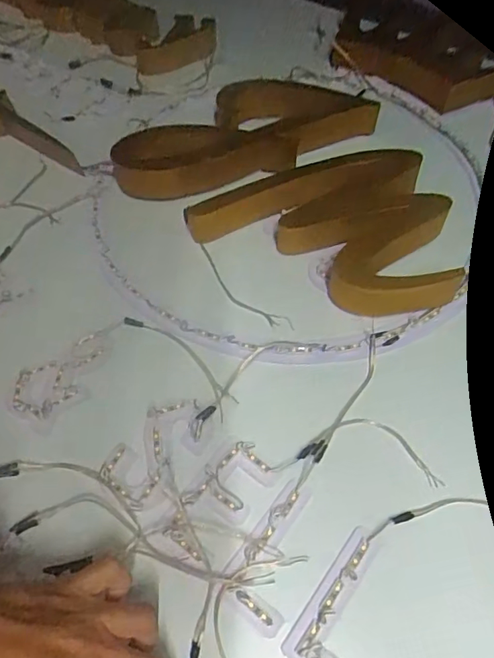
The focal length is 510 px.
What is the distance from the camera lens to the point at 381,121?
0.710 metres

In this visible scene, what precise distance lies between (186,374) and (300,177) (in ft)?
0.900

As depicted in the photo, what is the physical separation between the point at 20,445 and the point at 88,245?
24.3 cm

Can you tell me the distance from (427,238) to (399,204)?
5.1cm

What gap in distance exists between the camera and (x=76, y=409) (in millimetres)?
481

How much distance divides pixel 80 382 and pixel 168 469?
12.7 centimetres

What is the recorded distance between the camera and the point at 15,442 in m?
0.463

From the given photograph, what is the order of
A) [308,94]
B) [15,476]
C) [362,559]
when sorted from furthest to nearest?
[308,94]
[15,476]
[362,559]

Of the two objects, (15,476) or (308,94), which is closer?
(15,476)

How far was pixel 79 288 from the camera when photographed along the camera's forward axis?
1.838ft

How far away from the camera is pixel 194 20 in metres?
0.846

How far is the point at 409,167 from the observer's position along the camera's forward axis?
1.954 feet

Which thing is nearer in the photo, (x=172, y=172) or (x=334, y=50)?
(x=172, y=172)

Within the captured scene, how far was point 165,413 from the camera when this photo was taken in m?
0.475

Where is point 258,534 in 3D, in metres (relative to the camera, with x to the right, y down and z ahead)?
(0.009, 0.166, 0.416)

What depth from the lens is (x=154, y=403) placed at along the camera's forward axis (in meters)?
0.481

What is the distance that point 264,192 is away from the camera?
0.595 metres

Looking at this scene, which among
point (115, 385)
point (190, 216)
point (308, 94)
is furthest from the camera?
point (308, 94)

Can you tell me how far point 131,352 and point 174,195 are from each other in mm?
232

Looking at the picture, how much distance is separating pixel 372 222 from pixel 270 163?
0.166 metres

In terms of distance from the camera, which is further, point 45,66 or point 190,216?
point 45,66

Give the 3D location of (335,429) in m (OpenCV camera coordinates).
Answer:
(0.081, 0.092, 0.468)

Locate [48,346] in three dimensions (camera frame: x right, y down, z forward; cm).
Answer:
(-19.8, 1.7, 51.4)
